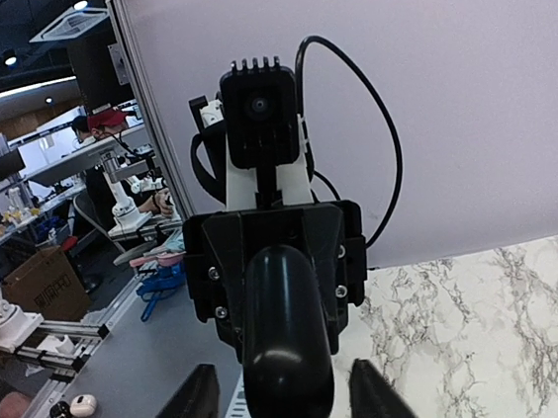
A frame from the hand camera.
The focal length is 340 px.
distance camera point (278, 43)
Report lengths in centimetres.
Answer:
57.6 cm
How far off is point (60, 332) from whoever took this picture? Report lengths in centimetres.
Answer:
71.9 cm
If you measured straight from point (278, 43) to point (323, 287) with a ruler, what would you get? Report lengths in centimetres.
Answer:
55.7 cm
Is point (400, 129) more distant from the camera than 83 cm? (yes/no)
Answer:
no
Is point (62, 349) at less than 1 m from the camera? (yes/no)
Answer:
yes
